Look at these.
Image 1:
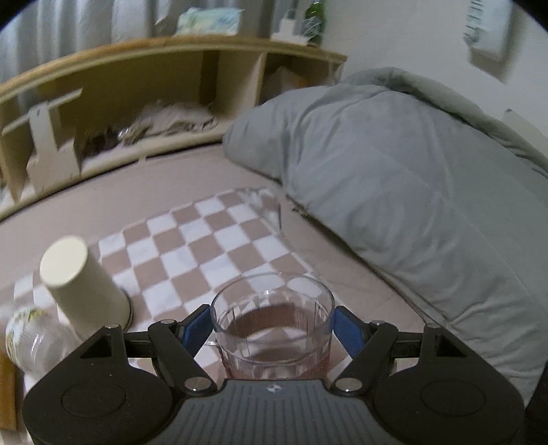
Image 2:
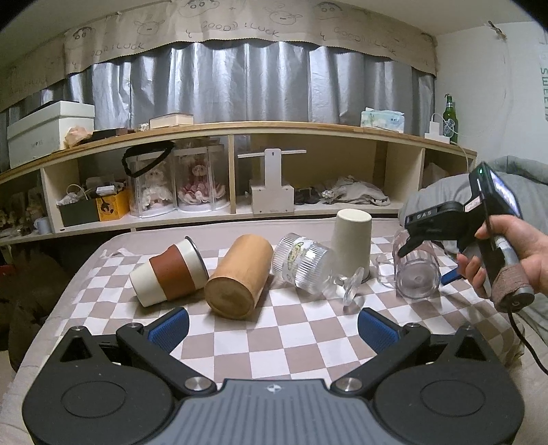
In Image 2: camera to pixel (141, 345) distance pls 0.08 metres
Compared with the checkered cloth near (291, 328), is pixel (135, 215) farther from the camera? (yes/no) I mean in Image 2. yes
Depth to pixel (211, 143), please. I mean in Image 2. 0.75 metres
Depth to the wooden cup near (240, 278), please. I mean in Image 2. 0.30 metres
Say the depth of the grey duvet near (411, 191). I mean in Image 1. 0.37 metres
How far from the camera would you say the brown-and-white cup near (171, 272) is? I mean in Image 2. 0.33 metres
